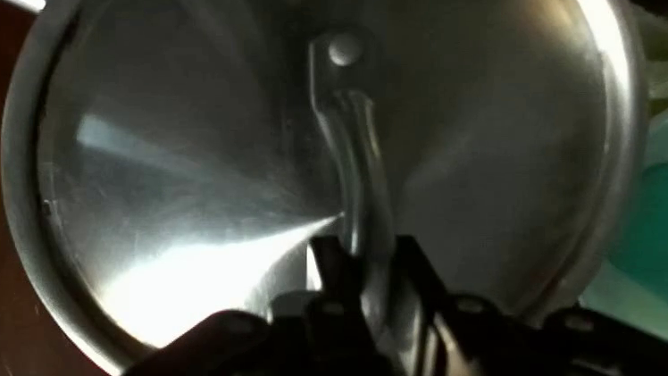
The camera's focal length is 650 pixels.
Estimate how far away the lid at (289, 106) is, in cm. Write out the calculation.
Physical size: about 16.6 cm
Edge pixels: (31, 143), (634, 59)
Size in pixels = sqrt((634 - 31)^2 + (143 - 59)^2) = 609 px
Distance = focal length * physical size / size in pixels = 650 * 16.6 / 609 = 17.7 cm
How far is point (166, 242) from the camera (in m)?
0.186
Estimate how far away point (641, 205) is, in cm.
33.4
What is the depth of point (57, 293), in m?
0.187
